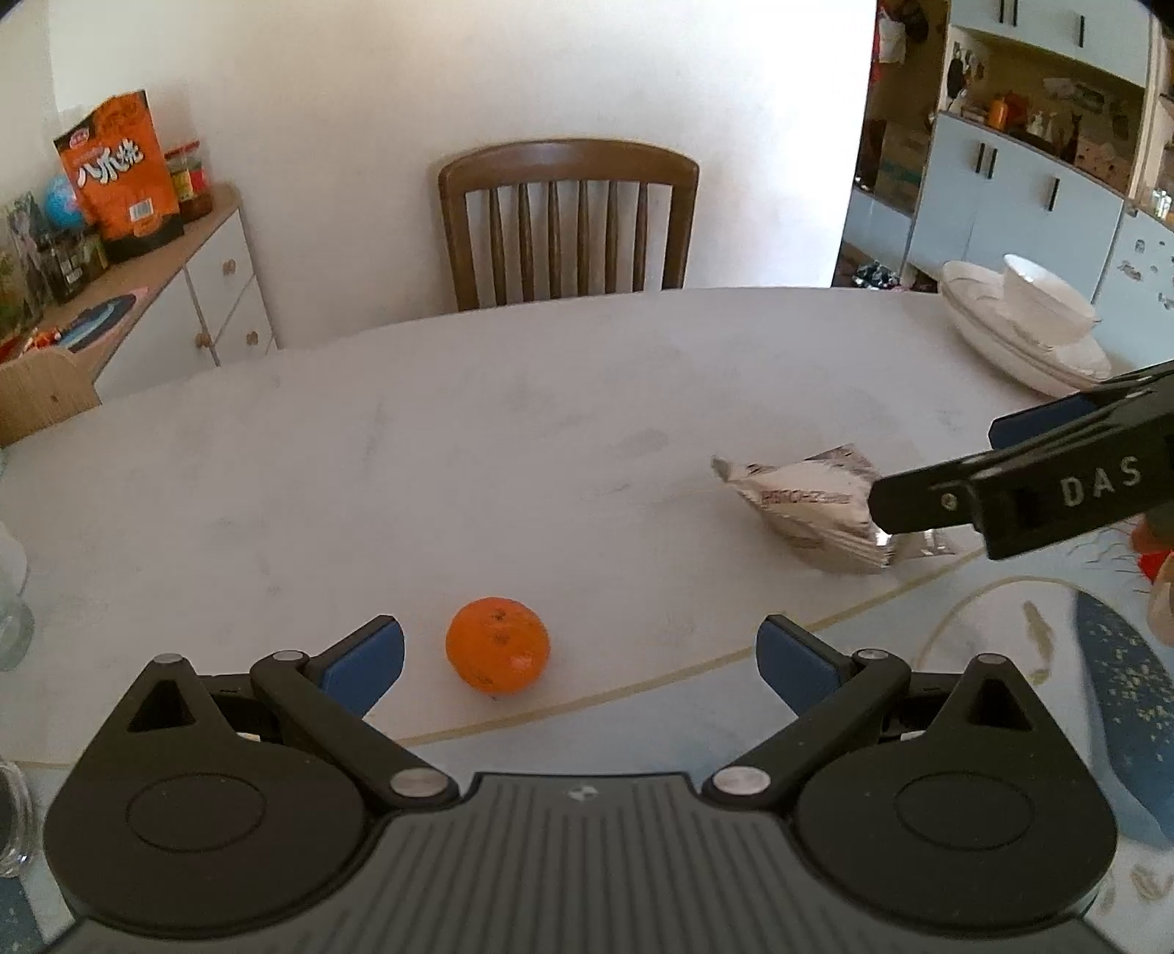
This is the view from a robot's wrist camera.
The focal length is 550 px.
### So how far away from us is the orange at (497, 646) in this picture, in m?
approx. 0.181 meters

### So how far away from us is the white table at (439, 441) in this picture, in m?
approx. 0.297 meters

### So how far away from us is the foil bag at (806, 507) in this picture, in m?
approx. 0.218 meters

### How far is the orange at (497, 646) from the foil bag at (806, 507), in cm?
approx. 13.7 centimeters

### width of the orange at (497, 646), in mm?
approx. 37 millimeters

